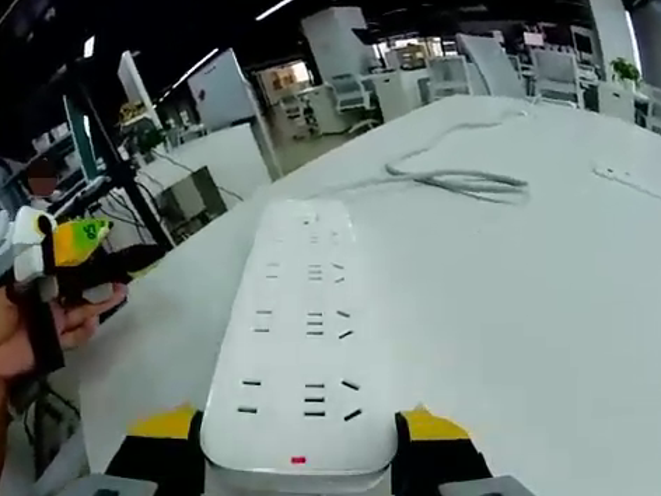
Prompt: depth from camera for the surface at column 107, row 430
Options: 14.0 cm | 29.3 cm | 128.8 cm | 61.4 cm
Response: 14.0 cm

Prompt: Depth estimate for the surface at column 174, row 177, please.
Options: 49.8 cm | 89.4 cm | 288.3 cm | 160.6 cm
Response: 160.6 cm

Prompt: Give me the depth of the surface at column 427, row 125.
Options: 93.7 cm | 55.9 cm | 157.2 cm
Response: 55.9 cm

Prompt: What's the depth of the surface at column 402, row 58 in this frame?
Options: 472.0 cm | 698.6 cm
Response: 472.0 cm

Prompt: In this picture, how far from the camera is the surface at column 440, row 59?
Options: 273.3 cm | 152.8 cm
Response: 273.3 cm

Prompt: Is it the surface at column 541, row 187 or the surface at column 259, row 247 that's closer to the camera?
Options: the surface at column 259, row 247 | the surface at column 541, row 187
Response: the surface at column 259, row 247

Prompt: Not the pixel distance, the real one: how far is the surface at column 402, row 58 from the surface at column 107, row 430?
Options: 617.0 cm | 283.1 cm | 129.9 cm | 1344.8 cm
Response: 617.0 cm

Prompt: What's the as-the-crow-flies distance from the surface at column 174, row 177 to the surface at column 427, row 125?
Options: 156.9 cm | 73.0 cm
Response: 156.9 cm

